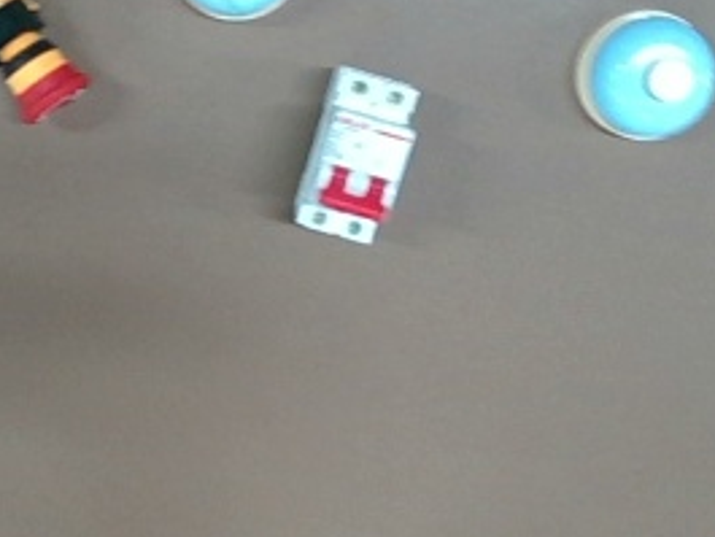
> Checking: how far is the spot at <638, 187> from my camera right now?
A) 25.4 centimeters
B) 55.0 centimeters
B) 55.0 centimeters
> Can you tell if the spot at <379, 120> is closer to the camera than the spot at <379, 381>?
A) No
B) Yes
B) Yes
> Estimate the true distance between the spot at <322, 106> and the spot at <379, 381>.
A) 31.0 centimeters
B) 15.0 centimeters
B) 15.0 centimeters
